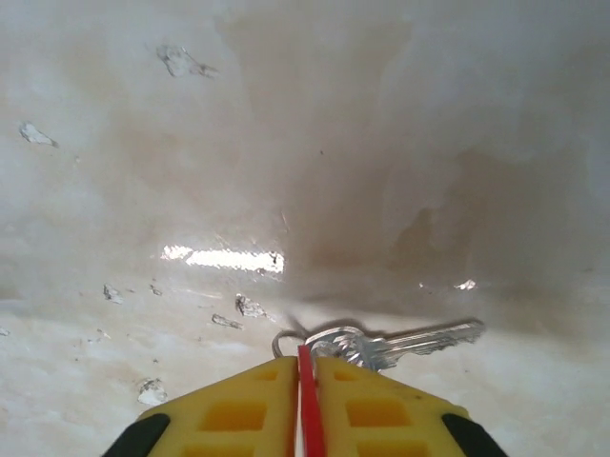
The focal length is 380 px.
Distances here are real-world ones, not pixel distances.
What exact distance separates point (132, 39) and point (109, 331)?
0.312 ft

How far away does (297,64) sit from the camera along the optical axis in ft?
0.299

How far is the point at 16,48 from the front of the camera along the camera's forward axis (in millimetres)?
101

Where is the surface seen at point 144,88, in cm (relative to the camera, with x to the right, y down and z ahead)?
(-4.3, -3.9, 9.9)

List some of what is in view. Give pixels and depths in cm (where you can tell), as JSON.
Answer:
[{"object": "small ring", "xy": [285, 339]}, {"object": "silver key blade", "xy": [424, 337], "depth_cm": 11.1}]

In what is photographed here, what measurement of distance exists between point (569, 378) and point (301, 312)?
8.1 centimetres

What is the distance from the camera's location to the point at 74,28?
97 mm

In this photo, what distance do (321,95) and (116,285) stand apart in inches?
3.52

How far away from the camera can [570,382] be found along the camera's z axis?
0.108 metres

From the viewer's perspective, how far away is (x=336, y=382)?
0.075 m

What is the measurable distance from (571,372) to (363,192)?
0.264 ft

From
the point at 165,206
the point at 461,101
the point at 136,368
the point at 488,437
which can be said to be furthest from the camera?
the point at 136,368

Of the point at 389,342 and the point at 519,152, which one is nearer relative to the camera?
the point at 519,152

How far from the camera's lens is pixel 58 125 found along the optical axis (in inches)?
4.22

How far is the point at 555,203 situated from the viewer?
92 mm

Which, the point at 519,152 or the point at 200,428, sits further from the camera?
the point at 519,152

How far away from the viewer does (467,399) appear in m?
0.116

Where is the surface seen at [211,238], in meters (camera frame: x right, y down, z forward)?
(-0.028, 0.002, 0.112)
